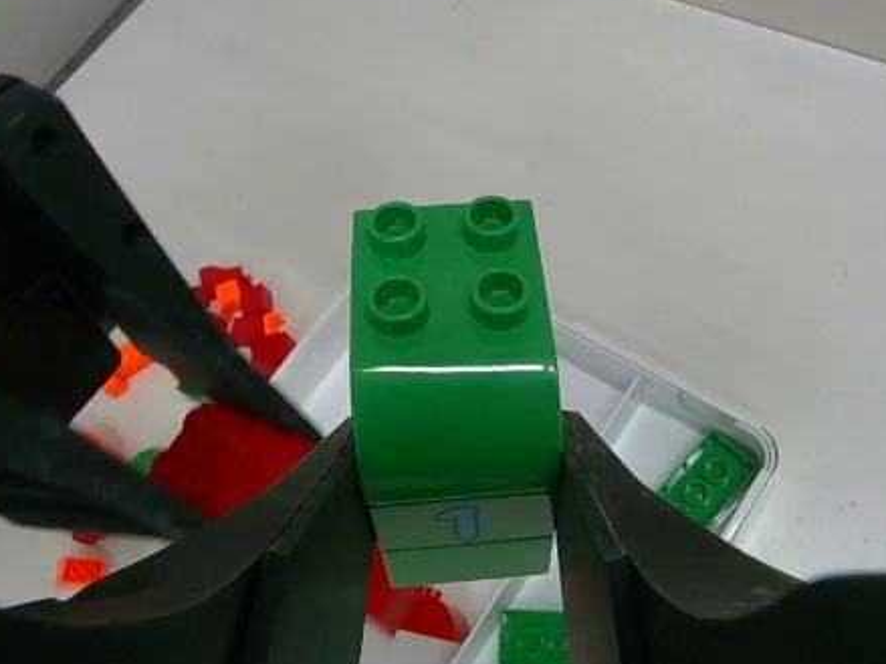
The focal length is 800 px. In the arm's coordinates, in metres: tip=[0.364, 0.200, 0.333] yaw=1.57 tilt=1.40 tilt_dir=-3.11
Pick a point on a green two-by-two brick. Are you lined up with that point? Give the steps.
Green two-by-two brick: at (455, 378)
Spot straight below the gripper: (468, 431)
Error right in the picture ≈ 0.005 m
Error up in the picture ≈ -0.004 m
Picture right, in the arm's axes = (cos(yaw), sin(yaw)) = (cos(1.57), sin(1.57)) = (0.001, 1.000)
Picture up, in the arm's axes = (-sin(yaw), cos(yaw)) = (-1.000, 0.001)
Move = error right · picture right + error up · picture up = 0.005 · (0.001, 1.000) + (-0.004) · (-1.000, 0.001) = (0.004, 0.005) m
Goal = tip + move = (0.364, 0.200) + (0.004, 0.005) = (0.368, 0.205) m
Distance to move = √(0.004² + 0.005²) = 0.006 m
Lined up (within 0.02 m)? 0.006 < 0.02, so yes
